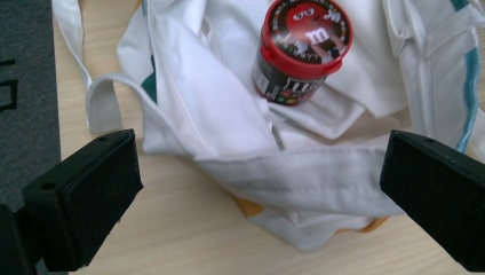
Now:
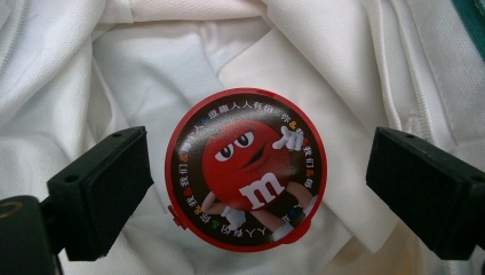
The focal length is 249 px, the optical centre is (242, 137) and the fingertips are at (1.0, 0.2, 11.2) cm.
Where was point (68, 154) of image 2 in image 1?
[194, 32]
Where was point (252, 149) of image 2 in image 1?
[313, 16]
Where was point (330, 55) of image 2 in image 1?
out of view
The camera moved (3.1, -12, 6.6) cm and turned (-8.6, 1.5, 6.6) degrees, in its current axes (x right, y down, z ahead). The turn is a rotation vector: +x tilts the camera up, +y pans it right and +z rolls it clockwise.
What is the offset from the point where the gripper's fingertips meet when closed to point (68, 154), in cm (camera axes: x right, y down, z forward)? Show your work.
In image 1: (194, 32)
Lens distortion: small
Corrected for the turn = (194, 32) rotated by (8.6, -1.5, -6.6) degrees = (168, -9)
Shift in y = -9 - 154 = -163 px
Pixels from centre = -9 - 137 = -146 px
Depth = (focal length * move down - pixels from centre * move ahead) / shift = (249 * (-12) - (-146) * 6.6) / (-163) = (-2988 - (-963.6)) / (-163) = -2024.4 / (-163) = 12.4 cm
Right of the camera: about -8.8 cm
Down from the camera: about 0.8 cm
Offset = (right, down, depth) - fingertips = (-8.8, 0.8, 12.4) - (1.0, 0.2, 11.2) = (-9.8, 0.6, 1.2) cm
Would the fingertips close on that exact spot? no
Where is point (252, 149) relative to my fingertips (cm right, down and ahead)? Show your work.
In image 1: (313, 16)
Lens distortion: small
Corrected for the turn = (313, 16) rotated by (8.6, -1.5, -6.6) degrees = (294, -41)
Shift in y = -41 - 149 = -190 px
Pixels from centre = -41 - 137 = -178 px
Depth = (focal length * move down - pixels from centre * move ahead) / shift = (249 * (-12) - (-178) * 6.6) / (-190) = (-2988 - (-1174.8)) / (-190) = -1813.2 / (-190) = 9.5 cm
Right of the camera = (x - centre x) * depth / focal length = (252 - 242) * 9.5 / 249 = 0.4 cm
Down from the camera = (y - centre y) * depth / focal length = (149 - 137) * 9.5 / 249 = 0.5 cm
Offset = (right, down, depth) - fingertips = (0.4, 0.5, 9.5) - (1.0, 0.2, 11.2) = (-0.6, 0.3, -1.7) cm
Would the fingertips close on that exact spot? yes
